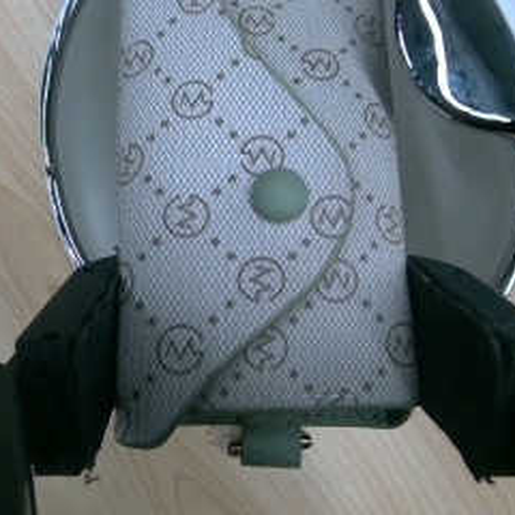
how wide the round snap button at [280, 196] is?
About 1 cm, judging by the image.
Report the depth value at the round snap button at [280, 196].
8 cm.
